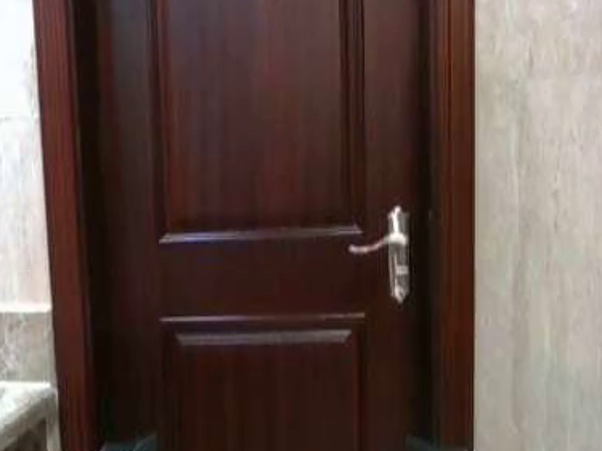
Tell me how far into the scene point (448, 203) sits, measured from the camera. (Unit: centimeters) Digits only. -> 97.7
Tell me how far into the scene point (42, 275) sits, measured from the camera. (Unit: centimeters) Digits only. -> 100.1
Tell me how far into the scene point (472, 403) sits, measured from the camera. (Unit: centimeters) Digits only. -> 97.4
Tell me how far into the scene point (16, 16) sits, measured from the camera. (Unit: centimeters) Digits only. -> 101.0
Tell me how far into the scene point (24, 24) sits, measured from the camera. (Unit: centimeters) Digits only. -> 100.9
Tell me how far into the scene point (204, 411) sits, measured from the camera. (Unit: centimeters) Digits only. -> 109.9
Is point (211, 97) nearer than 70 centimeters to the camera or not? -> No
